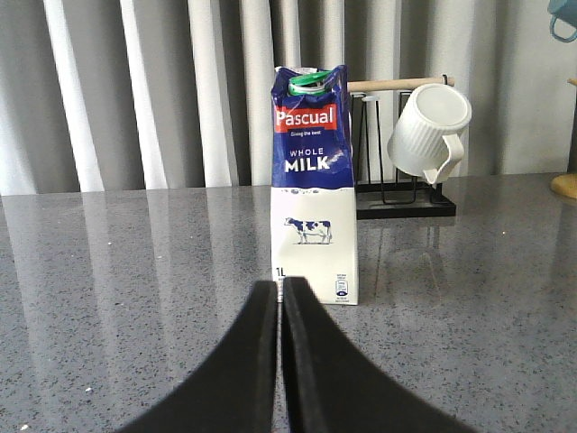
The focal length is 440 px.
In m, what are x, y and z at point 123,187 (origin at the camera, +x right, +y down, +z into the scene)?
(-0.299, -0.017, 0.799)

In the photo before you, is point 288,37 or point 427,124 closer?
point 427,124

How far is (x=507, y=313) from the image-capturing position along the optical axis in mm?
361

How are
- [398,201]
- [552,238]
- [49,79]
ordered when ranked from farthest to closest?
[49,79]
[398,201]
[552,238]

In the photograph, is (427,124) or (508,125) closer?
(427,124)

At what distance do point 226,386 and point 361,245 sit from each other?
17.44 inches

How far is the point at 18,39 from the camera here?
738 mm

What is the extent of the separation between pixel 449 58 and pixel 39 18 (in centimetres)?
66.2

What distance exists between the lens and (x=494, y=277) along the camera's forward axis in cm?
41.9

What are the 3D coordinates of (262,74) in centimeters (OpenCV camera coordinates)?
(-4.2, -19.5, 70.6)

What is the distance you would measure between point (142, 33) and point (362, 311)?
1.838 feet

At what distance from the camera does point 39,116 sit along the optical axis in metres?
0.78

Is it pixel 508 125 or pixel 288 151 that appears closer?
pixel 288 151

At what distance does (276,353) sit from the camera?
0.09m

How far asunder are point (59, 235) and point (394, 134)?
1.490ft

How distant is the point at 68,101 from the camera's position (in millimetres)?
734

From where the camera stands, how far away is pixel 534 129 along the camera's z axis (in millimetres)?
761

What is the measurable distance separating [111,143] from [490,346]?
2.193 feet

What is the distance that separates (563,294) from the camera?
38.5 cm

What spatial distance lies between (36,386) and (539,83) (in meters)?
0.79

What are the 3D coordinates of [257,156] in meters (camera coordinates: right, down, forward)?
(-0.055, -0.070, 0.767)

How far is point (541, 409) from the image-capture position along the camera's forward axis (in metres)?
0.27

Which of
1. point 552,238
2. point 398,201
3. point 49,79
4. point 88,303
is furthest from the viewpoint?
point 49,79
